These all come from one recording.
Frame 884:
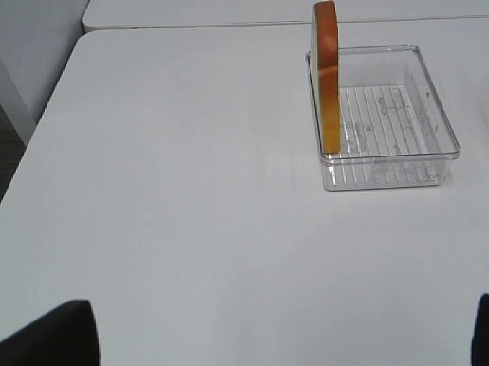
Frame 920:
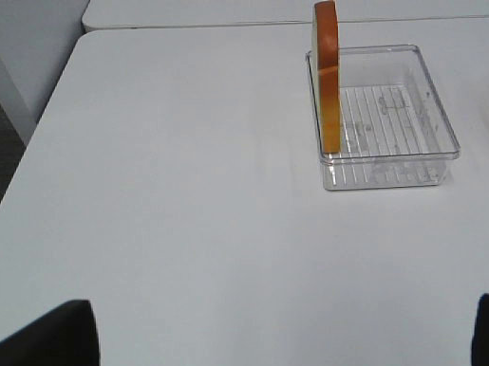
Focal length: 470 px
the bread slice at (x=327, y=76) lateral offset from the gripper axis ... Right by 4 centimetres.
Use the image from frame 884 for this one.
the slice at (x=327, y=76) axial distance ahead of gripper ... 36 centimetres.
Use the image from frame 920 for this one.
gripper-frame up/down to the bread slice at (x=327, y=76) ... Up by 3 centimetres.
